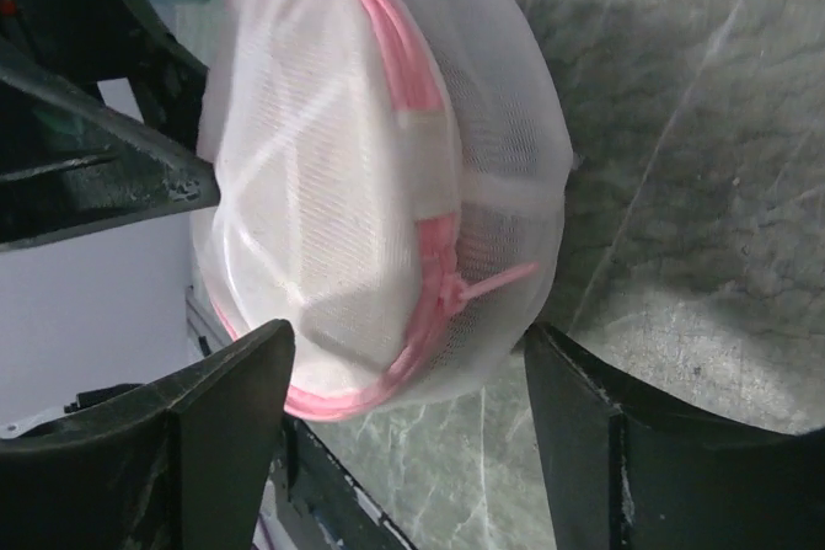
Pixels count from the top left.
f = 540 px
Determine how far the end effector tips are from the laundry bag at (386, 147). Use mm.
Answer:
52 mm
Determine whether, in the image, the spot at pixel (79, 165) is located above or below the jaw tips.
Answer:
above
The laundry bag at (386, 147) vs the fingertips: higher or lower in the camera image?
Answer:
higher
